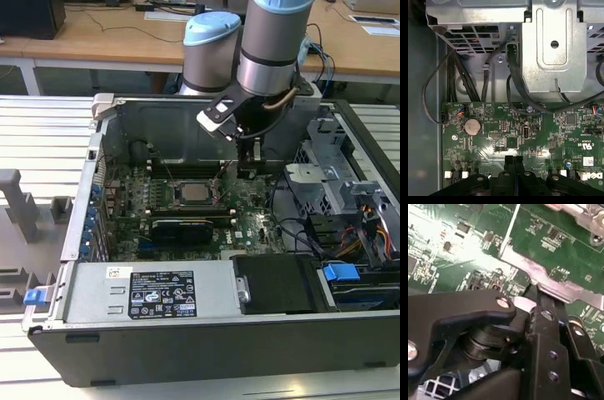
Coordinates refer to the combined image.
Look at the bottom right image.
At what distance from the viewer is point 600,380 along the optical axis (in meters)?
0.090

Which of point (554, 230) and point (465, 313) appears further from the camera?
point (554, 230)

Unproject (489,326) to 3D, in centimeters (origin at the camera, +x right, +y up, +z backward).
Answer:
(-0.6, -0.9, -10.9)

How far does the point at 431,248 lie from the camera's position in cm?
19.2

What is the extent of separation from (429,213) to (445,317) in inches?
4.41

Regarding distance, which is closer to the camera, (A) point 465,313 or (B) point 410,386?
(B) point 410,386

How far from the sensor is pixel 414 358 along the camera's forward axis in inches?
2.75

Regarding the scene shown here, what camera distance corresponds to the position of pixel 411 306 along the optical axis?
0.285 feet

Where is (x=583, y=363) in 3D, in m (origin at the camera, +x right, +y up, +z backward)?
(0.027, -0.022, -0.101)

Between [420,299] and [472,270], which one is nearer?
[420,299]

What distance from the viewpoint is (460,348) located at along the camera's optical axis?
0.358ft

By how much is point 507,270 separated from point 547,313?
7.6 centimetres

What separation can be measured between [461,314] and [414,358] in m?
0.028

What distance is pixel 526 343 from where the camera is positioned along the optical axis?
0.102 metres

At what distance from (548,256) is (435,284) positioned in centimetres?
7.9

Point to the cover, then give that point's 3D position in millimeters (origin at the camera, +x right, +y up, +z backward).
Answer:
[562,287], at (29, 7, -148)

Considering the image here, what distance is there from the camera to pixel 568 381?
8.3 centimetres

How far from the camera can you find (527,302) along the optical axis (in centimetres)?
14.0
